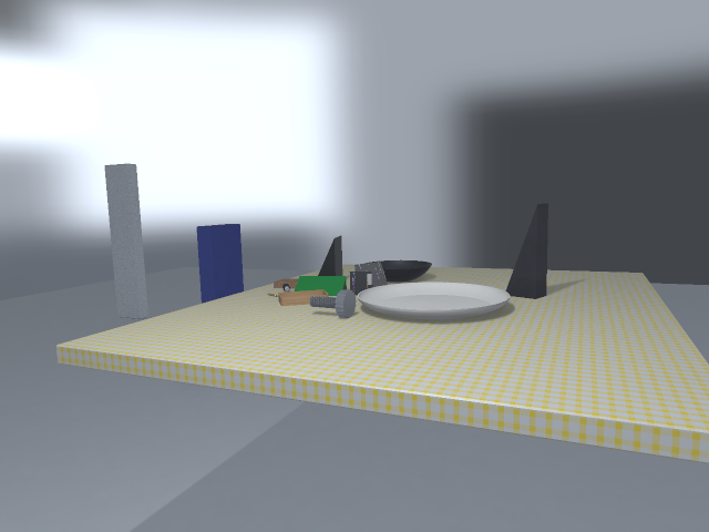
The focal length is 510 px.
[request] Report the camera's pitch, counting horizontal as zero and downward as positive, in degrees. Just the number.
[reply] 7
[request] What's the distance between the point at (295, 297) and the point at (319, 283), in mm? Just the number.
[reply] 133
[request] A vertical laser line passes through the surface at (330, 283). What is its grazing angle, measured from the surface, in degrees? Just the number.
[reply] 56
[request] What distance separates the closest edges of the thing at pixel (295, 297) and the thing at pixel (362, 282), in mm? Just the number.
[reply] 57
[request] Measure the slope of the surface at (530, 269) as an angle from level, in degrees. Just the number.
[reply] 90
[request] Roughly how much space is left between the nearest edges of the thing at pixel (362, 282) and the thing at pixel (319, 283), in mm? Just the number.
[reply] 15
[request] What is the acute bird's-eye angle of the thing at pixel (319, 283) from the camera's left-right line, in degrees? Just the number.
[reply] 12
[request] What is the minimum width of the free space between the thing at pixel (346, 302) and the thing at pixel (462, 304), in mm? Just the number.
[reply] 9
